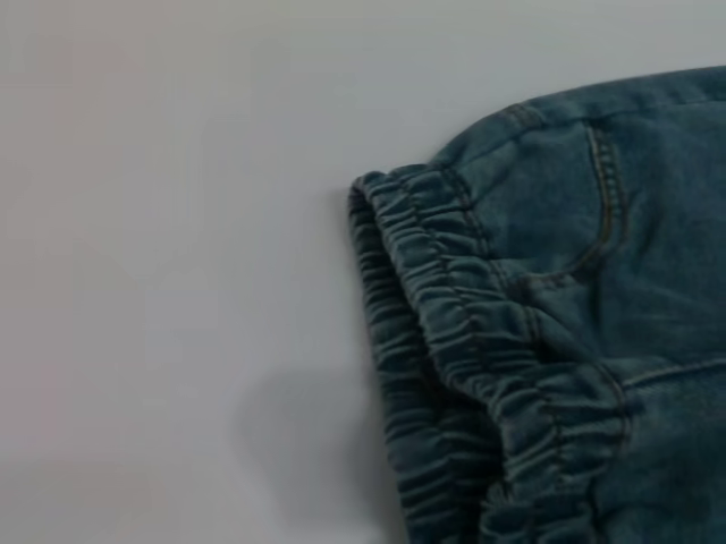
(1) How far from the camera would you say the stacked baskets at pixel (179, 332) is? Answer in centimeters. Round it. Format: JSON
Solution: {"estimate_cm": null}
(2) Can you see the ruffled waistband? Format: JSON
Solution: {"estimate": true}
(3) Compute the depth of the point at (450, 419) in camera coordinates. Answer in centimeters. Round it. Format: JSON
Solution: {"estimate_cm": 25}
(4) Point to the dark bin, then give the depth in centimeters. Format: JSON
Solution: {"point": null, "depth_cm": null}
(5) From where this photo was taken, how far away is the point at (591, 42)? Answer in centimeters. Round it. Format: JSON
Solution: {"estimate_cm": 38}
